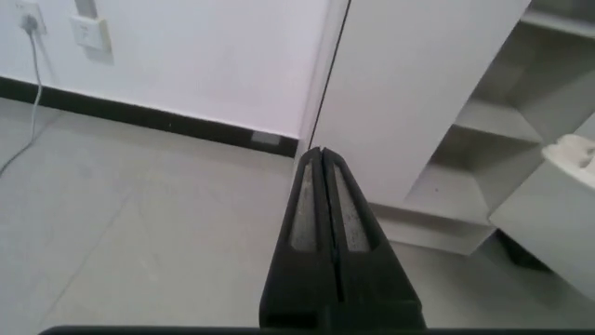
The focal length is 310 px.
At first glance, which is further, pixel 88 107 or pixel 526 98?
pixel 88 107

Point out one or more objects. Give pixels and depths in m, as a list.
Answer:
- cabinet [419, 75]: 0.495 m

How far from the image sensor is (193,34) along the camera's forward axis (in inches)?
29.34

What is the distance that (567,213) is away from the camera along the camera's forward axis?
59.5 cm

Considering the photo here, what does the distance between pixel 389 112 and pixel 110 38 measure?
2.346ft

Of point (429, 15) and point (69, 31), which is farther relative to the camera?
point (69, 31)

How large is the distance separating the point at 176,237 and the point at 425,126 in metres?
0.580

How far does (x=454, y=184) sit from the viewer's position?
0.790 m

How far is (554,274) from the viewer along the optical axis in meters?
0.840

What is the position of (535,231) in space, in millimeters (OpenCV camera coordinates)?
(521, 128, 650)

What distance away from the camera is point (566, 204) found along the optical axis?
590 millimetres

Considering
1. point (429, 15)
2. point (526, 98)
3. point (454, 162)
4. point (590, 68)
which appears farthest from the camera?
point (454, 162)

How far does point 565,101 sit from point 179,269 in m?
0.852

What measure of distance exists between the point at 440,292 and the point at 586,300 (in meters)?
0.432

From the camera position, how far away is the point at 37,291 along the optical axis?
567 millimetres

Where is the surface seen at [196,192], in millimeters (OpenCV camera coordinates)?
(-258, 52, 791)

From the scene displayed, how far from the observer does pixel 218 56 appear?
774mm

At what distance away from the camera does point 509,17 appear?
431 mm
